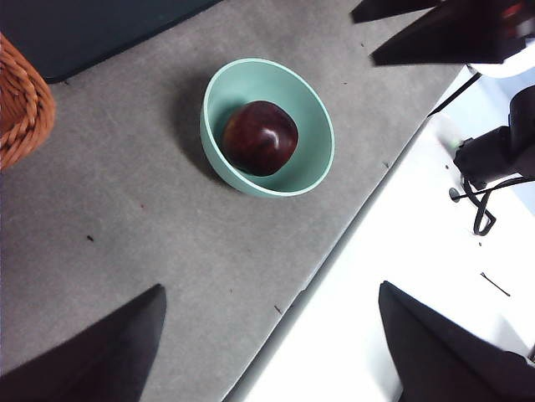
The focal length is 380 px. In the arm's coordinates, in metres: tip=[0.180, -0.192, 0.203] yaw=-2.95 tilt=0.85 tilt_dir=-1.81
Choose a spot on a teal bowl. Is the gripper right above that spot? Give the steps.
Teal bowl: pixel (247, 79)
Going straight down, the gripper lands at: (168, 330)
Error right in the picture ≈ 0.039 m
Error up in the picture ≈ 0.205 m
Picture right, in the arm's axes = (cos(yaw), sin(yaw)) = (cos(-2.95), sin(-2.95)) = (-0.982, -0.190)
Picture up, in the arm's axes = (-sin(yaw), cos(yaw)) = (0.190, -0.982)
Move = error right × picture right + error up × picture up = 0.039 × (-0.982, -0.190) + 0.205 × (0.190, -0.982) = (0.001, -0.209) m
Target = tip + move = (0.180, -0.192) + (0.001, -0.209) = (0.181, -0.401) m
Distance to move = √(0.001² + (-0.209)²) = 0.209 m
Lined up (within 0.02 m)? 0.209 ≥ 0.02, so no
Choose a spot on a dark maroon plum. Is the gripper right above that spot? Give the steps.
Dark maroon plum: pixel (261, 136)
Going straight down, the gripper lands at: (168, 330)
Error right in the picture ≈ 0.047 m
Error up in the picture ≈ 0.144 m
Picture right, in the arm's axes = (cos(yaw), sin(yaw)) = (cos(-2.95), sin(-2.95)) = (-0.982, -0.190)
Picture up, in the arm's axes = (-sin(yaw), cos(yaw)) = (0.190, -0.982)
Move = error right × picture right + error up × picture up = 0.047 × (-0.982, -0.190) + 0.144 × (0.190, -0.982) = (-0.019, -0.150) m
Target = tip + move = (0.180, -0.192) + (-0.019, -0.150) = (0.161, -0.342) m
Distance to move = √((-0.019)² + (-0.150)²) = 0.151 m
Lined up (within 0.02 m)? 0.151 ≥ 0.02, so no
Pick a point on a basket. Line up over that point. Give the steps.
Basket: pixel (27, 102)
Going straight down, the gripper lands at: (168, 330)
Error right in the picture ≈ -0.106 m
Error up in the picture ≈ 0.117 m
Picture right, in the arm's axes = (cos(yaw), sin(yaw)) = (cos(-2.95), sin(-2.95)) = (-0.982, -0.190)
Picture up, in the arm's axes = (-sin(yaw), cos(yaw)) = (0.190, -0.982)
Move = error right × picture right + error up × picture up = -0.106 × (-0.982, -0.190) + 0.117 × (0.190, -0.982) = (0.126, -0.095) m
Target = tip + move = (0.180, -0.192) + (0.126, -0.095) = (0.306, -0.287) m
Distance to move = √(0.126² + (-0.095)²) = 0.158 m
Lined up to begin with (within 0.02 m)? 0.158 ≥ 0.02, so no
